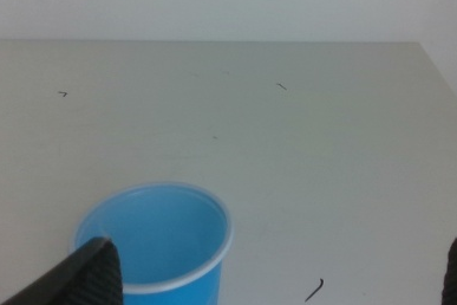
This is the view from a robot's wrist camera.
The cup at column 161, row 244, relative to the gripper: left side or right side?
Left

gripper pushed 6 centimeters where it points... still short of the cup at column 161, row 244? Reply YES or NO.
YES

